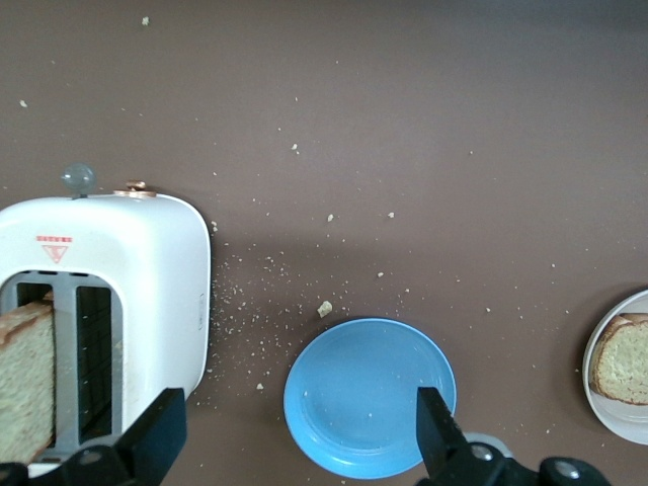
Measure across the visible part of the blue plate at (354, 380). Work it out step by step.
Real size ≈ 19.6 cm
Opposite edges: (321, 466), (414, 328)
Size in pixels = √((414 − 321)² + (466 − 328)²) = 166 px
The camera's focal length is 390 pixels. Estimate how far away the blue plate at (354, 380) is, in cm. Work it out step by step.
Depth = focal length × real size ÷ size in pixels = 390 × 19.6 ÷ 166 = 46.0 cm
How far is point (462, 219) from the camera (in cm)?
44.4
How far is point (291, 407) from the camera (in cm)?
44.9
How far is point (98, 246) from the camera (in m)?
0.273
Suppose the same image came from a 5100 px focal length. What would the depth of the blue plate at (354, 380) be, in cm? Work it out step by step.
Depth = focal length × real size ÷ size in pixels = 5100 × 19.6 ÷ 166 = 602.2 cm
